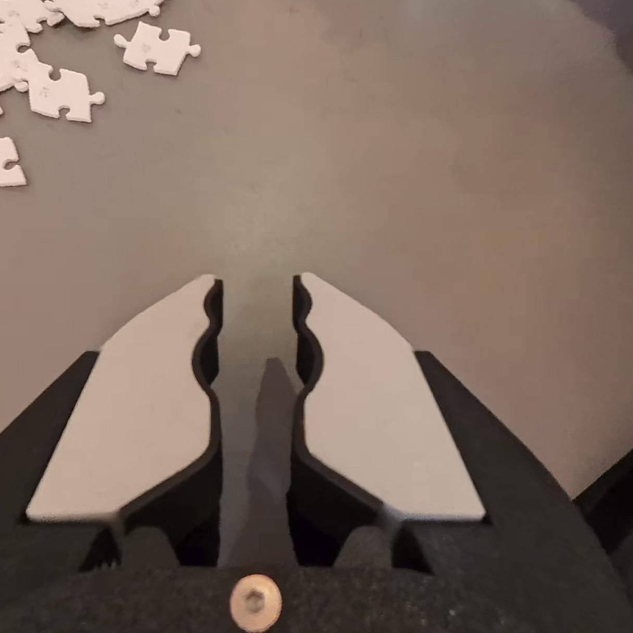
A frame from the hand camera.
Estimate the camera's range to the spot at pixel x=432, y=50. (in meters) It's roughly 0.249 meters from the lens.
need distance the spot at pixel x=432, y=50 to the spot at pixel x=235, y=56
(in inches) That's roughly 4.5 inches.
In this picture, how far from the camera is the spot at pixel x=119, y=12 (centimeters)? Somewhere near 20.1 centimeters.
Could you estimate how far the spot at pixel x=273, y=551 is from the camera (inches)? Roughly 6.2 inches from the viewpoint.
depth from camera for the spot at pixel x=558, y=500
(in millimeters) It's roughly 70 millimeters from the lens.
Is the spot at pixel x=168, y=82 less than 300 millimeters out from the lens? Yes
